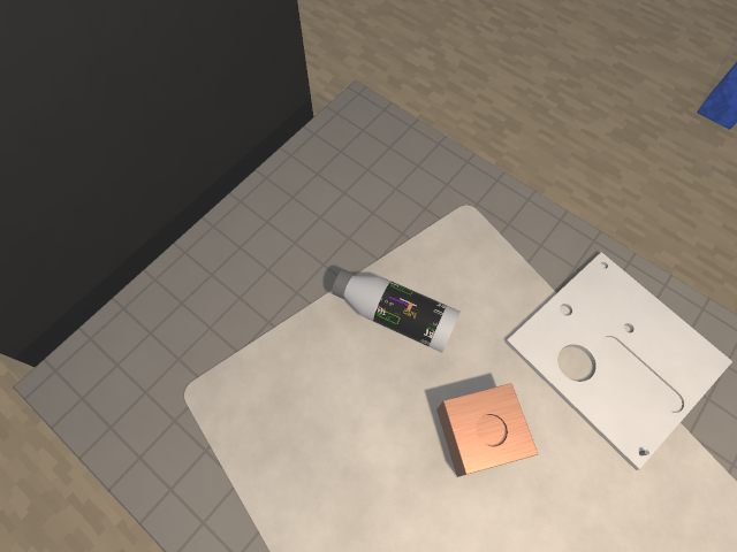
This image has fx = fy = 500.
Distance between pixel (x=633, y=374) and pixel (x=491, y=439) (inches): 7
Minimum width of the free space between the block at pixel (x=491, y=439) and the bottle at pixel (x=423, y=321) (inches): 2
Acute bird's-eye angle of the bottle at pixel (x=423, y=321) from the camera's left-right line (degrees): 26
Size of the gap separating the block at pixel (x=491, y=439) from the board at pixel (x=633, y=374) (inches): 2
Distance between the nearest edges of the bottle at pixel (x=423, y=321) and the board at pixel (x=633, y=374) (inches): 2
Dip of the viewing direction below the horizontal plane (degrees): 66
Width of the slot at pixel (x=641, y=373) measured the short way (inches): 1
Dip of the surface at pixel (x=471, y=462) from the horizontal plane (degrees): 0
